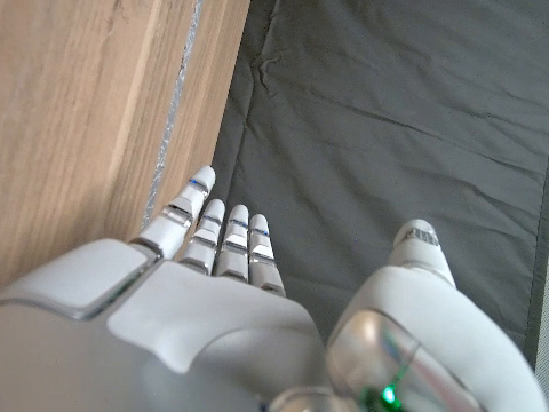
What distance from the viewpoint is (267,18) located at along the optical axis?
1.969 ft

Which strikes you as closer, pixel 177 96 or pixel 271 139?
pixel 177 96

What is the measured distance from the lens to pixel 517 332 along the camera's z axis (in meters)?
0.60

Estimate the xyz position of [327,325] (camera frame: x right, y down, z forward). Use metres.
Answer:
(0.113, 0.238, 0.542)

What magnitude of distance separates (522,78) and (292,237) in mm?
704

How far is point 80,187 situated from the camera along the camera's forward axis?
0.15m

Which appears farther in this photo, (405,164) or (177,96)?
(405,164)

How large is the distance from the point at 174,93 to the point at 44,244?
187 millimetres

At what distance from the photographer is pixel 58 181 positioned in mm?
135

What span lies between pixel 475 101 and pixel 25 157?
0.84 metres

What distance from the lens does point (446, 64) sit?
656 millimetres

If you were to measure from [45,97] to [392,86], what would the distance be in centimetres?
67.6

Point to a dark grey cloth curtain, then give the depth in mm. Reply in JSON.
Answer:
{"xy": [410, 126], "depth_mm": 622}

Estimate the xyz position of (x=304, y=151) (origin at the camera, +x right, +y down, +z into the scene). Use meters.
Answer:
(0.067, -0.112, 0.578)

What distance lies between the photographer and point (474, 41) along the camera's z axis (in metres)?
0.67

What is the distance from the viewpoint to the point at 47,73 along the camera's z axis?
0.12m

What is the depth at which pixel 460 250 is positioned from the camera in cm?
60.7

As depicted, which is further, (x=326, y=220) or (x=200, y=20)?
(x=326, y=220)
